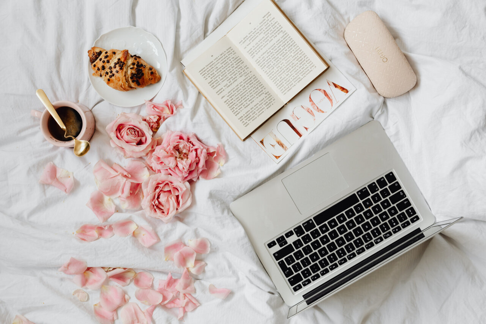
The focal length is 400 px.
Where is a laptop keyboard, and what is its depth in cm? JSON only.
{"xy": [342, 231], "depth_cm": 76.0}
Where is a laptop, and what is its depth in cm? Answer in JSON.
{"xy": [335, 216], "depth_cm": 76.0}
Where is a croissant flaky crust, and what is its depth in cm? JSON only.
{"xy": [121, 69], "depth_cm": 74.2}
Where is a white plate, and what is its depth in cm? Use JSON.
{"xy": [134, 47], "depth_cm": 78.4}
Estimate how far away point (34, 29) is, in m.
0.791
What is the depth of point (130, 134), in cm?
77.2
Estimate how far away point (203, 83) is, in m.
0.770
